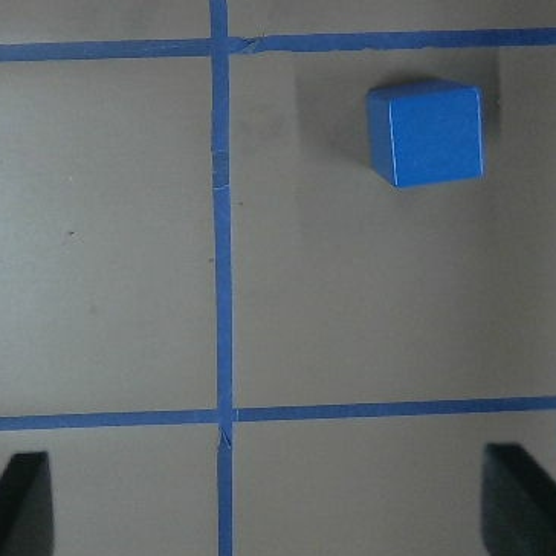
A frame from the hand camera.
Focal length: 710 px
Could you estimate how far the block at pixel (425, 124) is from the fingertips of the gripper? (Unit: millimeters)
260mm.
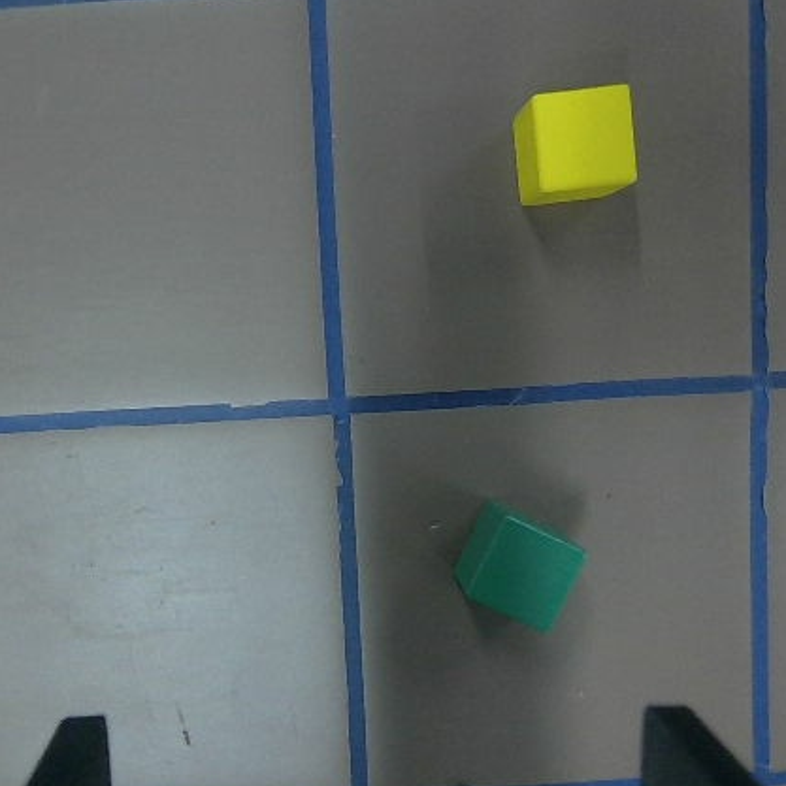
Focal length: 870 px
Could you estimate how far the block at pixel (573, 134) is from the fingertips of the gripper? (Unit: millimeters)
366mm.
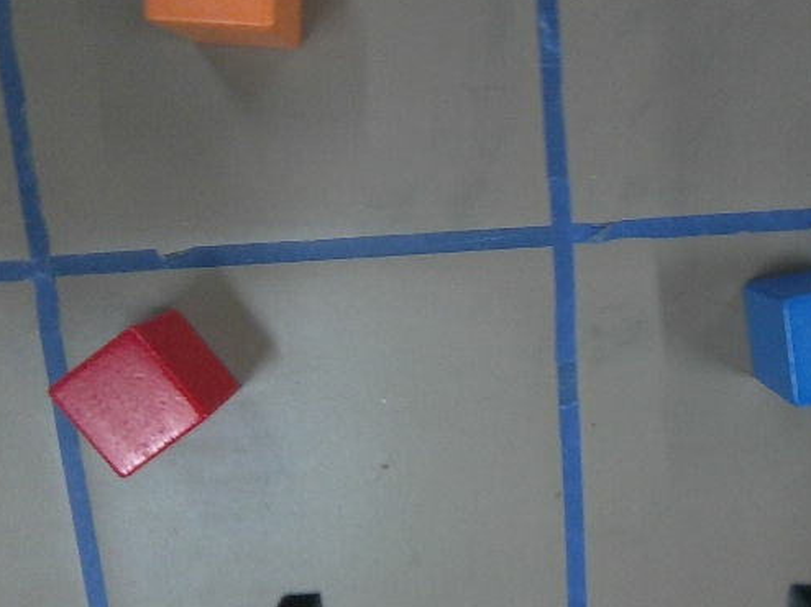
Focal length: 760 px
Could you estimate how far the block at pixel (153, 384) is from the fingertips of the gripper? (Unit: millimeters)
226mm.
